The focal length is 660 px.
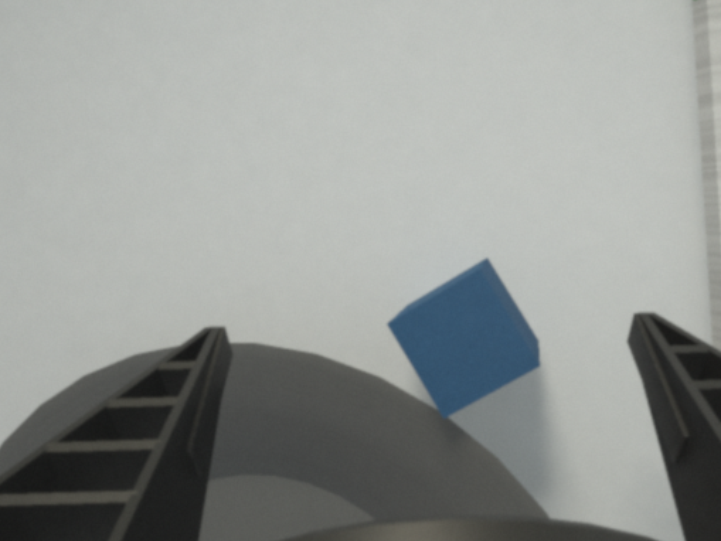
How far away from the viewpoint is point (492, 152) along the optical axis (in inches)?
5.84

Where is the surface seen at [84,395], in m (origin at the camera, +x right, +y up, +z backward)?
(-0.065, -0.029, -0.162)

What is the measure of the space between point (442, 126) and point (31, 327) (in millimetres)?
124

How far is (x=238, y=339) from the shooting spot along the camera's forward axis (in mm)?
170

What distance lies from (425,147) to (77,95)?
94 millimetres

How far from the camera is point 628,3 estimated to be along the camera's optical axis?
137 millimetres

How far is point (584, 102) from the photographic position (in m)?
0.142

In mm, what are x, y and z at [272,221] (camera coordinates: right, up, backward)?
(-22, 12, -164)

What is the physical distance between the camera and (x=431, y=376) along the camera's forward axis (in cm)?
13.5

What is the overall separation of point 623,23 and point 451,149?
0.153 ft

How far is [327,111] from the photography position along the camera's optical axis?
0.157m

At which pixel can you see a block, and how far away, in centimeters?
(466,339), 13.2 centimeters

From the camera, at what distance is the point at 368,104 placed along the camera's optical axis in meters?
0.154

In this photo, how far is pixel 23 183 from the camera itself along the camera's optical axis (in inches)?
7.12
